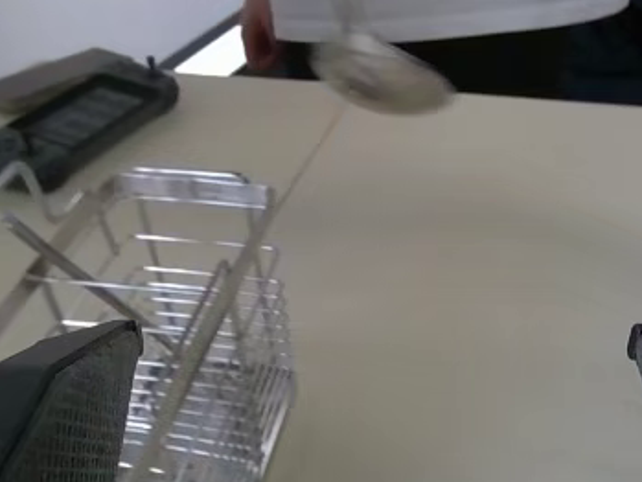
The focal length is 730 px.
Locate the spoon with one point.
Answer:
(378, 67)

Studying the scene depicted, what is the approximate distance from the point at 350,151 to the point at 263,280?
31.1cm

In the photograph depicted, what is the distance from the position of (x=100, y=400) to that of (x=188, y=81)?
0.732 metres

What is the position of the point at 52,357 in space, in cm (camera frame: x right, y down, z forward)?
(-2.9, 1.3, 7.9)

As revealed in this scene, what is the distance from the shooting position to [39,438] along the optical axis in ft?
0.223

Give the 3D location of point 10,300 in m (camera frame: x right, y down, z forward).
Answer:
(-0.116, 0.022, 0.268)

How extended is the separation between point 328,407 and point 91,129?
15.21 inches

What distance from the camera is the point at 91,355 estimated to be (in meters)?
0.084

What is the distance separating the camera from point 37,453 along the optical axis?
0.221ft

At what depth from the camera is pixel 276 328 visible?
359 mm

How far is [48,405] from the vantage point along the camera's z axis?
0.231 ft

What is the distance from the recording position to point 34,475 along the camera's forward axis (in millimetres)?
66

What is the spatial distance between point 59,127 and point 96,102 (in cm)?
5.4

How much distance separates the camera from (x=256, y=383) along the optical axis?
0.365 m

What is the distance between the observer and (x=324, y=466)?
0.359 meters
